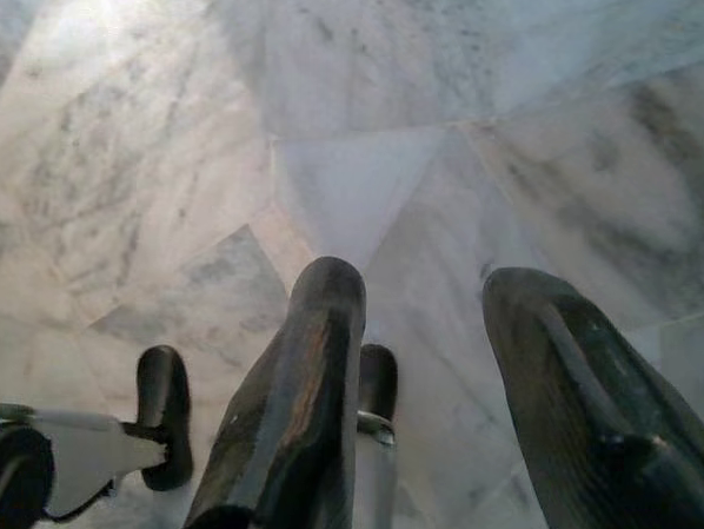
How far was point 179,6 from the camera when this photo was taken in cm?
70.7

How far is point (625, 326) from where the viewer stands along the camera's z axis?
607 mm

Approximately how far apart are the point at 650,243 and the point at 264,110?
55.5 cm

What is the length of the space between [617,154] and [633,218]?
8.7cm

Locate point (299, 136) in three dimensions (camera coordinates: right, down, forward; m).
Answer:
(-0.074, -0.181, 0.674)

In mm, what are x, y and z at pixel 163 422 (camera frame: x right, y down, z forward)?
(-248, 208, 631)

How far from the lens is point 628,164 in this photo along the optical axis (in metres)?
0.615

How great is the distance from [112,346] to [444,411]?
480 millimetres

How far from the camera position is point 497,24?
64.0 cm

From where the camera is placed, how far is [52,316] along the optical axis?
711 millimetres

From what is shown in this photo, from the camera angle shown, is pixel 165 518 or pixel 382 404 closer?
pixel 382 404

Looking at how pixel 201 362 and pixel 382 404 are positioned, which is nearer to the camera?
pixel 382 404

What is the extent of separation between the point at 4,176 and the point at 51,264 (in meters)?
0.160

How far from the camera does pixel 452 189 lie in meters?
0.640

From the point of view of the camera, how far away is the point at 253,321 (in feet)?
2.195

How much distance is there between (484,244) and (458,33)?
293 millimetres

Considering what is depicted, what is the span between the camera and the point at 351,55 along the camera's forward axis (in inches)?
26.28

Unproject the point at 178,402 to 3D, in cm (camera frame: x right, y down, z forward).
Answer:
(-23.8, 19.0, 65.9)

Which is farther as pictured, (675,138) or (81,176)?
(81,176)

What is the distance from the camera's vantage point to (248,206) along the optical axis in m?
0.679

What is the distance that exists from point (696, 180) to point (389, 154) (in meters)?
0.402
